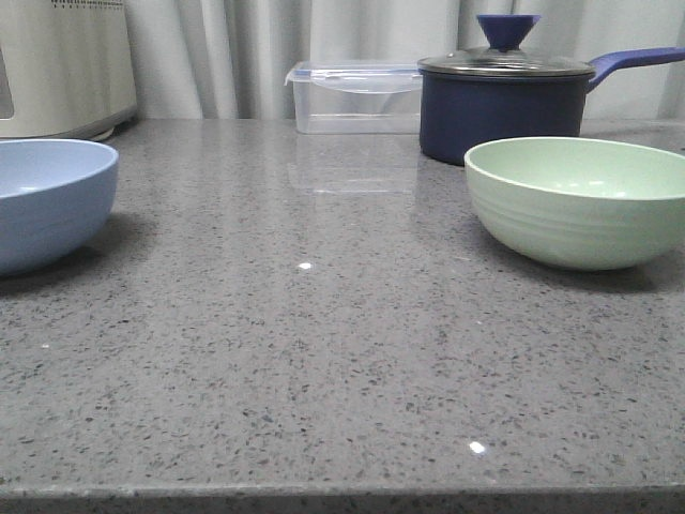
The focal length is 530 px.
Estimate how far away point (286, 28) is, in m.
0.754
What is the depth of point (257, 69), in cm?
76.5
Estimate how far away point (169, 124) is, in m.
0.749
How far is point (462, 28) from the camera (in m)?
0.750
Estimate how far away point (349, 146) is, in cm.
64.8
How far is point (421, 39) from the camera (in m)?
0.726
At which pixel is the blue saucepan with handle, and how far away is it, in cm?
(489, 92), 47.3 cm
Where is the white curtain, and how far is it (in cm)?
(197, 59), 78.9 cm
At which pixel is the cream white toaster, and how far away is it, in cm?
(70, 64), 52.2 cm
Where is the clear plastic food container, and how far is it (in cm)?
(366, 97), 81.6 cm
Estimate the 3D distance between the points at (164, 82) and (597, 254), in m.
0.639
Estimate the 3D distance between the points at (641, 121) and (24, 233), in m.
0.790
